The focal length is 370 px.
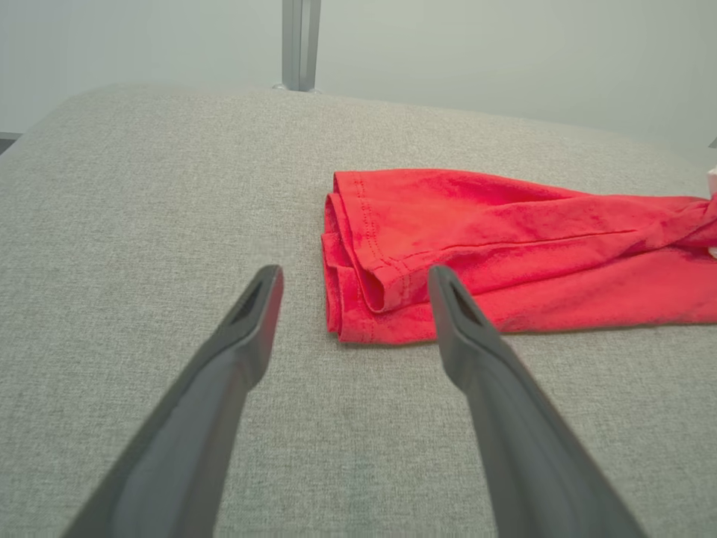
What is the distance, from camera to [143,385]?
173 mm

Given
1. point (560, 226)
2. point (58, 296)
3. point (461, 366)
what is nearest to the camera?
point (461, 366)

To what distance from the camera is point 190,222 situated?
0.778 ft

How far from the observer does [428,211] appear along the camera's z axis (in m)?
0.254

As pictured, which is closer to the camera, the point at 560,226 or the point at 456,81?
the point at 560,226

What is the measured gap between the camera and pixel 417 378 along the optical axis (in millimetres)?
195

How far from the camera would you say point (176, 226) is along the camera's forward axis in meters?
0.233

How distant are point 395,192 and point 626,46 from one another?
71.5 cm

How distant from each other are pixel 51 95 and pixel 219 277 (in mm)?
757

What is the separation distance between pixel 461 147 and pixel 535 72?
487mm

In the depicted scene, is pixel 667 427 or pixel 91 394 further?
pixel 667 427

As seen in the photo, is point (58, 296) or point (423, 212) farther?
point (423, 212)

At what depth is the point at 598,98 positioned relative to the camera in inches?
28.64

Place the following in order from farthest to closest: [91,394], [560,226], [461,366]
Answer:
[560,226] > [91,394] > [461,366]

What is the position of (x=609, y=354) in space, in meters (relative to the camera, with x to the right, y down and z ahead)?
(0.149, 0.051, 0.221)

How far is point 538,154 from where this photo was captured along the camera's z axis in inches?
14.50

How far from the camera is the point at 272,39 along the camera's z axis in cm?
62.2

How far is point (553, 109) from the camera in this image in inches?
29.21

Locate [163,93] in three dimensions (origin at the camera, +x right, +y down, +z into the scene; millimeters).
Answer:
(-206, -186, 367)

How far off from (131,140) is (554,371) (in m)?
0.356

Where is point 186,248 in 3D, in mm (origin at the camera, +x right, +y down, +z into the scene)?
(-107, -13, 223)

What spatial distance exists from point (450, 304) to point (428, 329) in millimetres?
114
